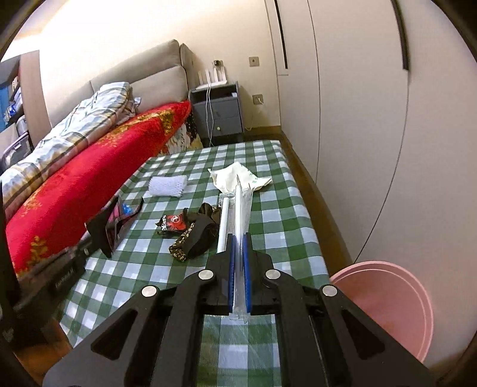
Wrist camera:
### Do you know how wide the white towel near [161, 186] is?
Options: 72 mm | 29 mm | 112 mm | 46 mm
46 mm

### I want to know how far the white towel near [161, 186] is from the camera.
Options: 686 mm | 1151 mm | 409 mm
409 mm

